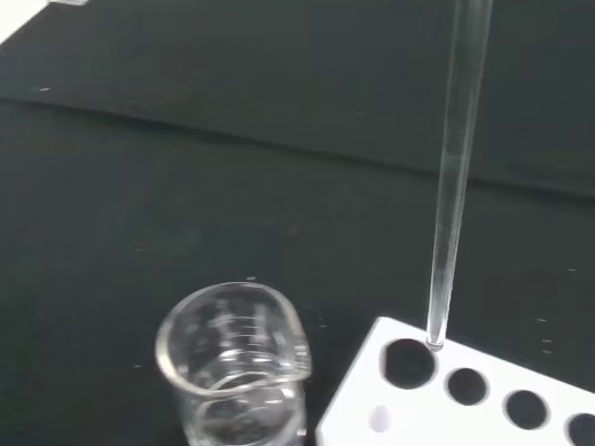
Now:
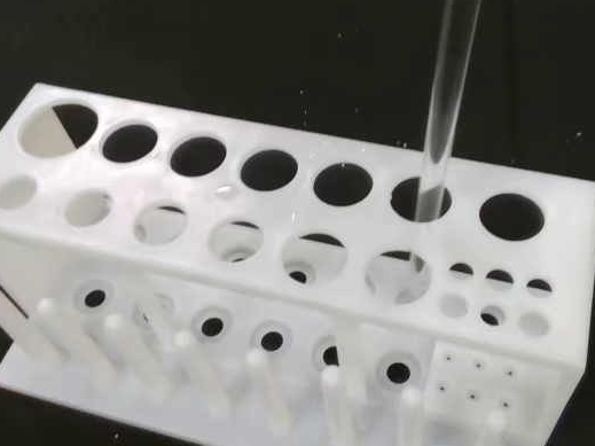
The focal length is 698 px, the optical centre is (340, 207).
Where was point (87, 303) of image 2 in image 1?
out of view
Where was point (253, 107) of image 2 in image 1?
[501, 328]
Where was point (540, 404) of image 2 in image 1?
out of view
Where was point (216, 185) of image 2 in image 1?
[551, 442]
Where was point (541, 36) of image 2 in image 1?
out of view
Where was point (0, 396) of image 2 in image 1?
out of view
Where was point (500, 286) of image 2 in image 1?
out of view
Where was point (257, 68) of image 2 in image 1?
[501, 291]
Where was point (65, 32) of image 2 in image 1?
[334, 232]
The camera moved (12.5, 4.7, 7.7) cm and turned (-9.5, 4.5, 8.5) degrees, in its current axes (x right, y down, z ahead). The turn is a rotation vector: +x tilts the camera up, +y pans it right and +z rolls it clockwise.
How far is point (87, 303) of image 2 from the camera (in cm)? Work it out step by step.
Same point in image 1: out of view, so can't triangulate
Depth by eye ≈ 33.1 cm
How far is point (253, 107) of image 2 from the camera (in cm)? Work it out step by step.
Same point in image 1: (501, 328)
Lens distortion: small
Corrected for the turn = (501, 328) rotated by (9.5, -4.5, -8.5) degrees = (450, 190)
Parallax in x = 450 - 253 = 197 px
Pixels from centre = 450 - 340 = 110 px
Depth = (focal length · move right - pixels from centre · move ahead) / parallax = (698 · 12.5 - 110 · 7.7) / 197 = (8725 - 847) / 197 = 7878 / 197 = 40.0 cm
